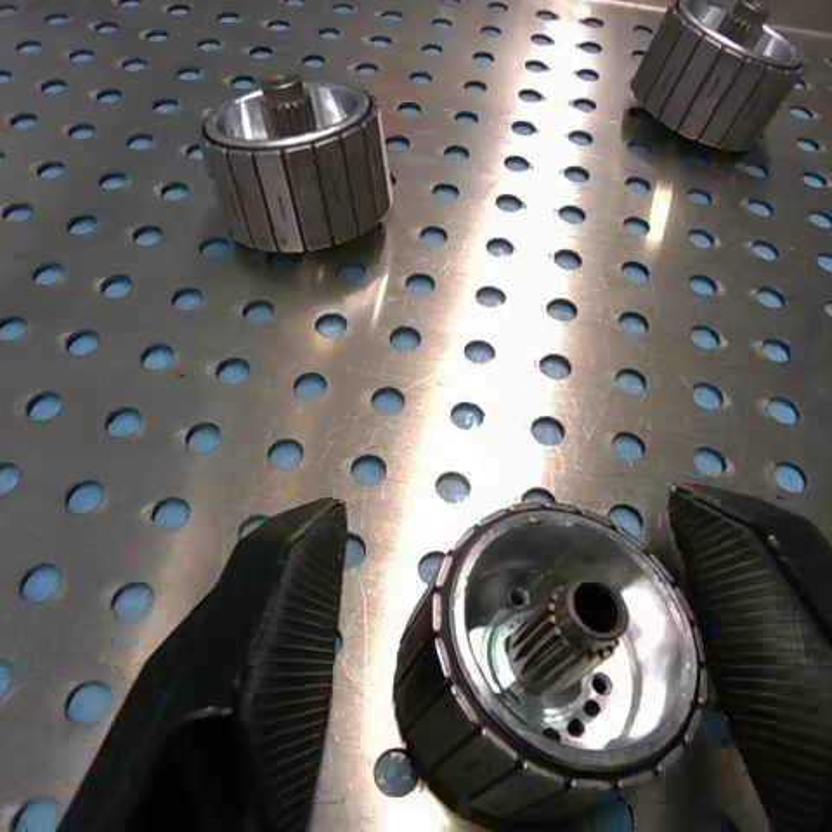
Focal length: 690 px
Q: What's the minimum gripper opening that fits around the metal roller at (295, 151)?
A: 37mm
